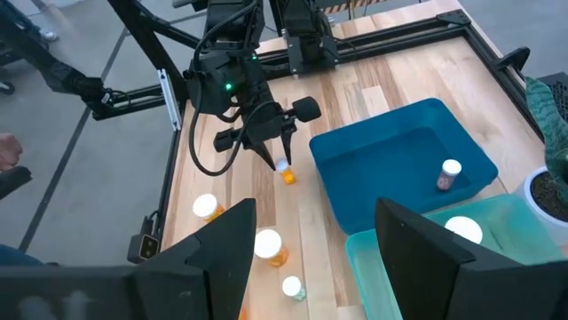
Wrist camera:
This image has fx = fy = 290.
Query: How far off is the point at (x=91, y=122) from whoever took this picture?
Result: 2.354 m.
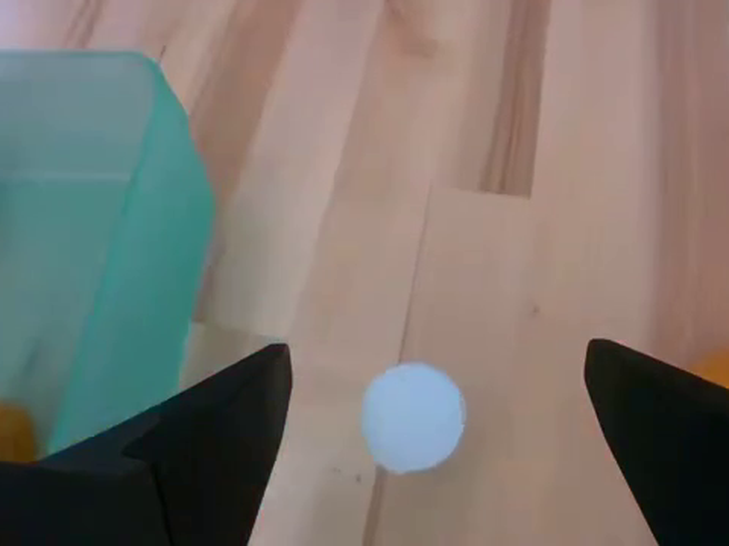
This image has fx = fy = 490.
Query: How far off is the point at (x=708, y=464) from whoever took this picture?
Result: 0.067 m.
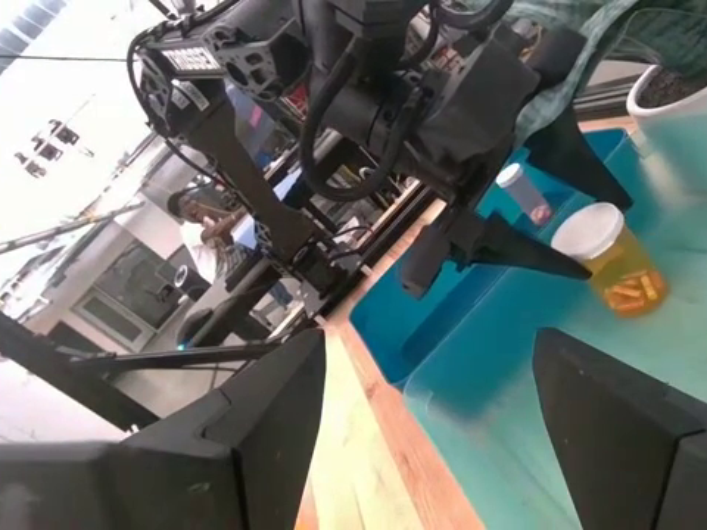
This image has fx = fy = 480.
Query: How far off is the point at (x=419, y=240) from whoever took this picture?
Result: 0.268 m.
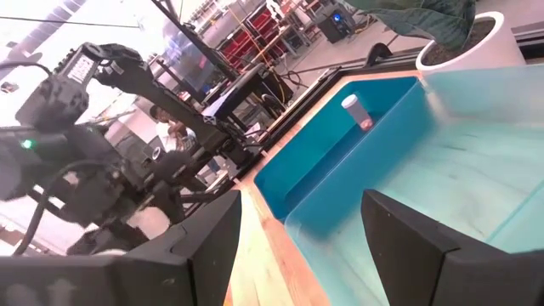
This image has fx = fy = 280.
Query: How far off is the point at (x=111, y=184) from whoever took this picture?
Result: 0.321 m.
